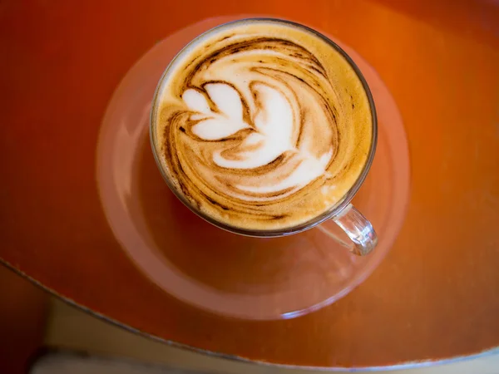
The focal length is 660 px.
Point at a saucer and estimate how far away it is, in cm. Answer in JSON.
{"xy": [216, 249], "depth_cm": 29.4}
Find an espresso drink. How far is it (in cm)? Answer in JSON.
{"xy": [262, 125], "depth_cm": 26.8}
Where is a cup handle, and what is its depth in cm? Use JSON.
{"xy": [355, 231], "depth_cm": 26.3}
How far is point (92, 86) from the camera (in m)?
0.307
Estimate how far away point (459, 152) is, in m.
0.320
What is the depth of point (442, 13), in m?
0.329
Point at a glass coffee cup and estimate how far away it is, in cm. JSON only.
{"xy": [334, 211], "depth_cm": 25.9}
